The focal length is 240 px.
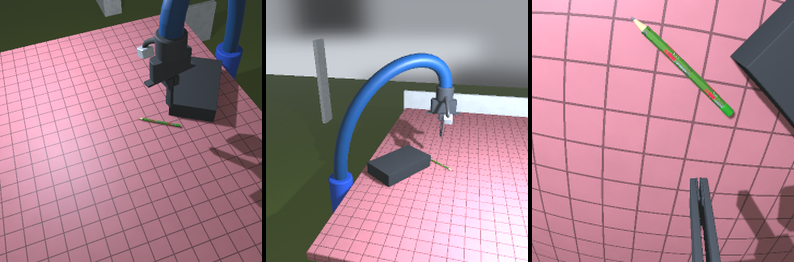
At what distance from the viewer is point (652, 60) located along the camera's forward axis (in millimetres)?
209

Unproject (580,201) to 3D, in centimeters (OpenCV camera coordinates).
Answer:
(-10.5, 9.2, 29.1)

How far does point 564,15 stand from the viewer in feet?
0.625

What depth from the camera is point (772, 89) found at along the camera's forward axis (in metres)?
0.165

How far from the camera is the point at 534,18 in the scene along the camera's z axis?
7.53 inches

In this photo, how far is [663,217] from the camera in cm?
29.7

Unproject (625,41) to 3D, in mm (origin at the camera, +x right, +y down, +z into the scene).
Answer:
(-33, -78, 201)

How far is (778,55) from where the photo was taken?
0.503ft

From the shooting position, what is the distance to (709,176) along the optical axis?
0.871 feet

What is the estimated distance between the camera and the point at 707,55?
8.07 inches

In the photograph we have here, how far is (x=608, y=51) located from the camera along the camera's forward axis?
0.206 metres
